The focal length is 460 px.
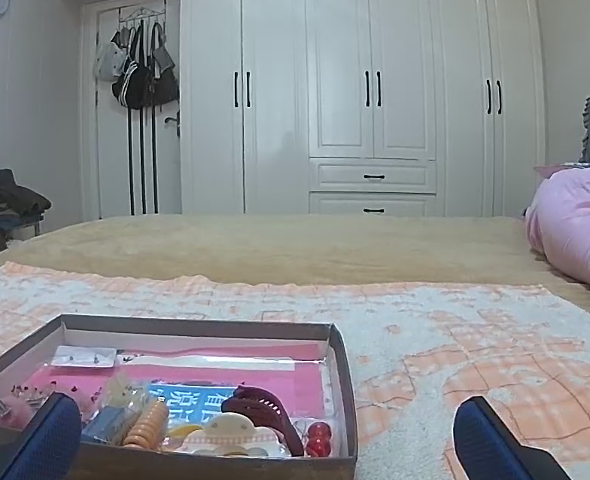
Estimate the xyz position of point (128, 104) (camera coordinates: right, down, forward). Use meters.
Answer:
(-1.233, -1.034, 3.210)

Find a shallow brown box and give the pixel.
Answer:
(197, 478)

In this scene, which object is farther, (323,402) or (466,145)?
(466,145)

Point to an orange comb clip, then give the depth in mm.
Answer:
(148, 427), 286 mm

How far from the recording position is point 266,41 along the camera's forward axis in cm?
268.9

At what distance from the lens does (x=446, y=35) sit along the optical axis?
2.64 metres

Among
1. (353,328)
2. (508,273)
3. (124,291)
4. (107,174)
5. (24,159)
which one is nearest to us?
(353,328)

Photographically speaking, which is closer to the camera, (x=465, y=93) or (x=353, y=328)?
(x=353, y=328)

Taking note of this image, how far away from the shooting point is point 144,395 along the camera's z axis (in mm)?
325

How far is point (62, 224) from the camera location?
309.2 centimetres

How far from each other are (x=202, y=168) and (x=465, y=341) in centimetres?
252.8

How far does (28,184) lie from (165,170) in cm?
104.6

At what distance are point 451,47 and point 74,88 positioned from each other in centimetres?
275.8

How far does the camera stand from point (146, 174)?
132.51 inches

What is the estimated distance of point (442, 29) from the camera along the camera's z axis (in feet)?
8.64

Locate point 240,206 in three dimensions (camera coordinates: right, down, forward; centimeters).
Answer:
(-33.7, -21.1, 285.4)

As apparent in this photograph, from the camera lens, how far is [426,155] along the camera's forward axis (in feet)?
9.08

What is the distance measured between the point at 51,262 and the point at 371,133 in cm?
222.2

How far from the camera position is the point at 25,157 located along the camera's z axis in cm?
259.3
